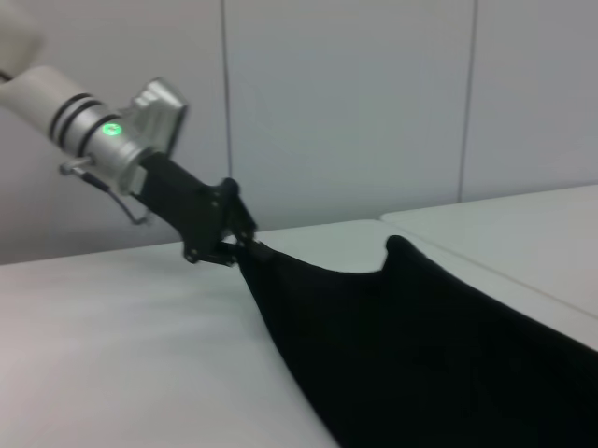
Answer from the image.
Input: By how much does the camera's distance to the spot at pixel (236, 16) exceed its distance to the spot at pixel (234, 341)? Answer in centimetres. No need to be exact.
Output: 28
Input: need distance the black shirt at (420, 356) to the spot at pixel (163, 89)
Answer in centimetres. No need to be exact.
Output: 34
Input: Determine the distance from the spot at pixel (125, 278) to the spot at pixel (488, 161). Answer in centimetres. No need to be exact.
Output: 63
